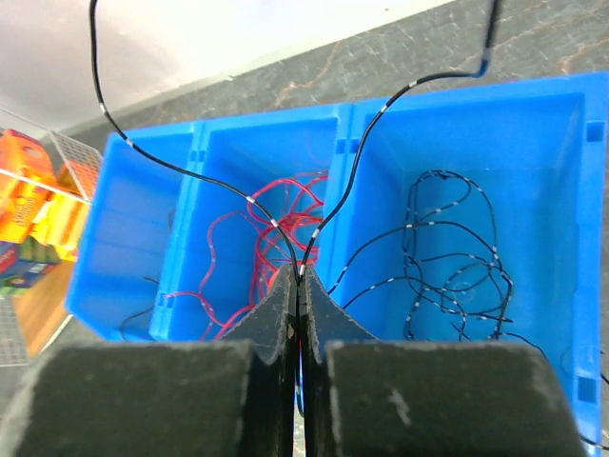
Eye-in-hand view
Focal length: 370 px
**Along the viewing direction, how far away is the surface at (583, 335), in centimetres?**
It's about 18.4 cm away.

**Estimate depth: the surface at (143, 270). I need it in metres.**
About 0.460 m from the camera.

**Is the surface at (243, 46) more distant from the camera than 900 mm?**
No.

